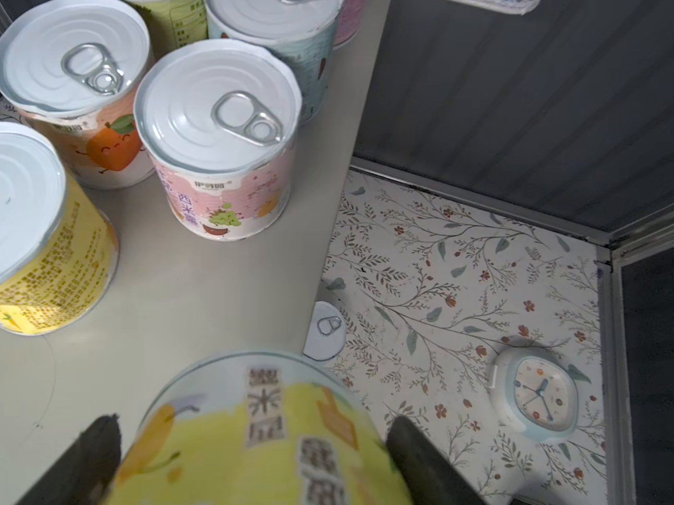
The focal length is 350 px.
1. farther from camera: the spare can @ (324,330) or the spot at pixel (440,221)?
The spot at pixel (440,221) is the farther one.
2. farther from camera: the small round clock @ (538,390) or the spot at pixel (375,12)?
The small round clock @ (538,390) is the farther one.
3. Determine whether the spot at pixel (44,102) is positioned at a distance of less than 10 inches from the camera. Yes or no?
yes
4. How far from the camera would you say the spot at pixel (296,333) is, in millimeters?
Roughly 180 millimeters.
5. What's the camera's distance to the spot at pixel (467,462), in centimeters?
Roughly 52.1 centimeters from the viewpoint.
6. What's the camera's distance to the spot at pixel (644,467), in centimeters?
It's roughly 60.6 centimeters from the lens.
